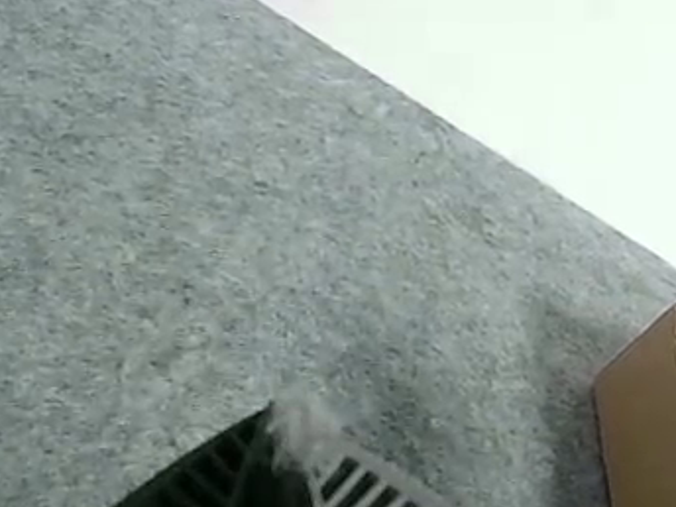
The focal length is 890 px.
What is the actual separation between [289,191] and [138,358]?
0.367 feet

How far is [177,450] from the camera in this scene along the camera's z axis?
0.792 ft

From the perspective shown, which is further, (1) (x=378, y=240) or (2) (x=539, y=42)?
(2) (x=539, y=42)

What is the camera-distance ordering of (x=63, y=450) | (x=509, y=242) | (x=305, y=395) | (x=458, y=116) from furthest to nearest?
(x=458, y=116), (x=509, y=242), (x=305, y=395), (x=63, y=450)

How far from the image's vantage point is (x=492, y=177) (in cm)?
42.7

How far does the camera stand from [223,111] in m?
0.36

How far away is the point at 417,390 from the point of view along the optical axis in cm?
30.2

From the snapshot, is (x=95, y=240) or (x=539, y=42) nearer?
(x=95, y=240)

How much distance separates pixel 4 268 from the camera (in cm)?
25.7

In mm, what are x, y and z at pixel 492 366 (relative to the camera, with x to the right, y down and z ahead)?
(58, 42, 331)

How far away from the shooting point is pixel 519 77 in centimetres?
42.3

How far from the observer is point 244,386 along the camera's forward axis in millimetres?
268

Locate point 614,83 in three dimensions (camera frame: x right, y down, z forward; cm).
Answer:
(12.6, -7.7, 41.2)

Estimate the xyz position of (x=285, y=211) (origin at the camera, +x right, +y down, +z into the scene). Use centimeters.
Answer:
(-2.0, -1.6, 33.6)

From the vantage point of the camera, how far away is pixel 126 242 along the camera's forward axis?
0.29 meters

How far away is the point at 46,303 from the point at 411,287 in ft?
0.46

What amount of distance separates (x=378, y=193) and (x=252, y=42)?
97 millimetres

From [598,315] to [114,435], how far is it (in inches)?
9.19

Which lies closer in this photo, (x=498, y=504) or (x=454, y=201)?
(x=498, y=504)

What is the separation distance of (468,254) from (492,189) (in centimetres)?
5.8

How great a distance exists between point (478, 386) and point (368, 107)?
0.516 feet

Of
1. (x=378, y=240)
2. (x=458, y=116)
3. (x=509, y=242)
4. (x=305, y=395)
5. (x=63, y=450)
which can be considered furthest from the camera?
(x=458, y=116)

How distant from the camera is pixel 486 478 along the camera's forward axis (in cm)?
28.9
